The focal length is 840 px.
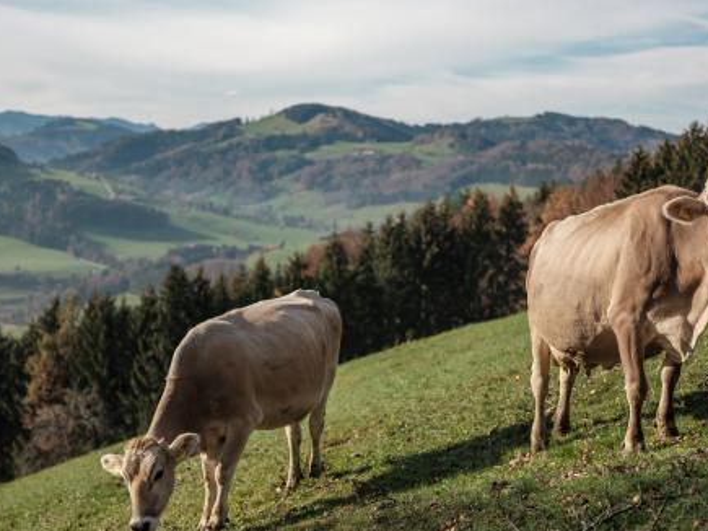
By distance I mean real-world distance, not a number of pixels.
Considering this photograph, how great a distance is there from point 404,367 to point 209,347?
26.9m

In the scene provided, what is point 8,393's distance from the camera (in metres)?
77.3

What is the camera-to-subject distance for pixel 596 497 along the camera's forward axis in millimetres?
11906

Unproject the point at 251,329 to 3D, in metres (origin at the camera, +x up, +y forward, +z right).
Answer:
(-1.40, 18.26, -2.23)

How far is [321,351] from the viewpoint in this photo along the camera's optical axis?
20.0 metres

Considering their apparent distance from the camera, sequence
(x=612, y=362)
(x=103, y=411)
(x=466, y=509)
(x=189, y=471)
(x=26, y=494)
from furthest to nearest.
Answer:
(x=103, y=411)
(x=26, y=494)
(x=189, y=471)
(x=612, y=362)
(x=466, y=509)

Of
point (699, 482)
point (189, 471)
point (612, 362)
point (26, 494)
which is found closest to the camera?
point (699, 482)

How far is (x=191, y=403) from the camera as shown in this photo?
53.8 ft

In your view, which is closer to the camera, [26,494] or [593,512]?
[593,512]

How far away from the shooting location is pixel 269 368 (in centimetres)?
1783

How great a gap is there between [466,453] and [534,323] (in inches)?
145

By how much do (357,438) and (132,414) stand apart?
52215mm

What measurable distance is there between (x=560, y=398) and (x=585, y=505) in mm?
6427

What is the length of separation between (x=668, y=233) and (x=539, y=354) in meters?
4.47

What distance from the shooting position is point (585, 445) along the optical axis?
15844 mm

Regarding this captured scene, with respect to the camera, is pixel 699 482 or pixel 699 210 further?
pixel 699 210

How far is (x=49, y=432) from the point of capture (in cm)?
6860

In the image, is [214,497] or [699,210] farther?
[214,497]

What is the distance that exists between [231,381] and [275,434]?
42.2 feet

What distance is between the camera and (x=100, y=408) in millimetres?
72173

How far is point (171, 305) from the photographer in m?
77.0

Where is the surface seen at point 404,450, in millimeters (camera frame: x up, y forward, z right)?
(-4624, 20937, 1262)

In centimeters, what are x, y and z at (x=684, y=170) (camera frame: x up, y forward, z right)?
(851, 7529, 2959)
